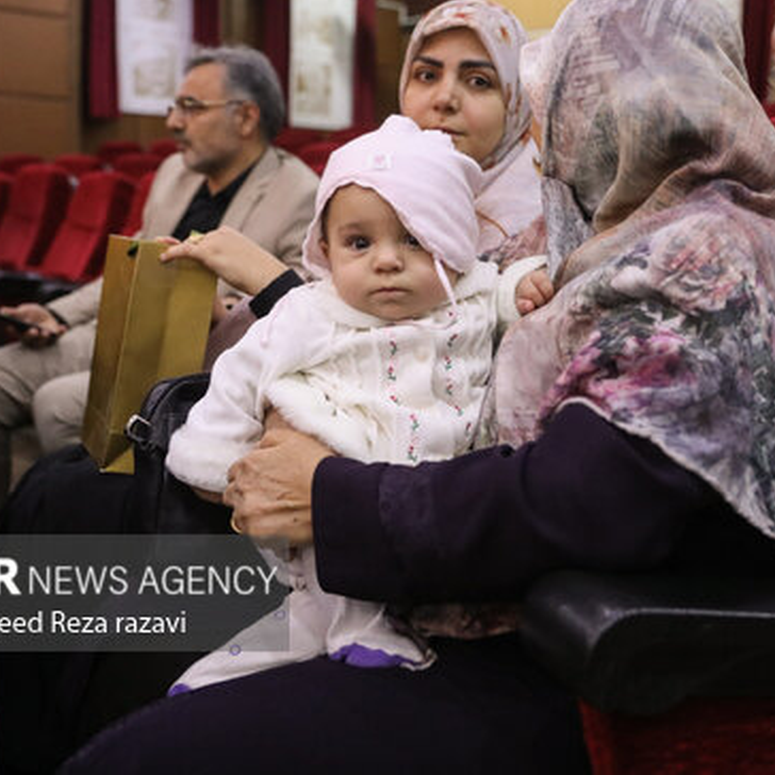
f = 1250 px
What is the length of the eyeglasses at (199, 105) at its widest or tallest, whichever is longer? (Unit: meters) Number only. 0.15
How far is the black handbag at (152, 471) from me, looking through this camera? (Unit: meters) Number only. 1.35
Any idea how wide the baby at (363, 367) is? (Unit: meters) Number only. 0.23
